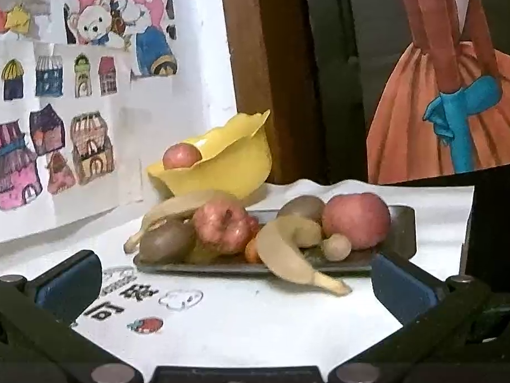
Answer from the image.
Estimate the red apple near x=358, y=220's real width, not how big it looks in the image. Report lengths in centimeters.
7.4 centimeters

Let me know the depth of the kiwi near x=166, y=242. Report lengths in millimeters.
444 millimeters

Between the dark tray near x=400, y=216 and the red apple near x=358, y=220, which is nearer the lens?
the red apple

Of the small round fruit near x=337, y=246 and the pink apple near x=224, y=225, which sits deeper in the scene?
the pink apple

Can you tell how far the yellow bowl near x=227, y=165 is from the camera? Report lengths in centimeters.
61.2 centimeters

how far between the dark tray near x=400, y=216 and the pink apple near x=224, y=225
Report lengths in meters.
0.215 meters

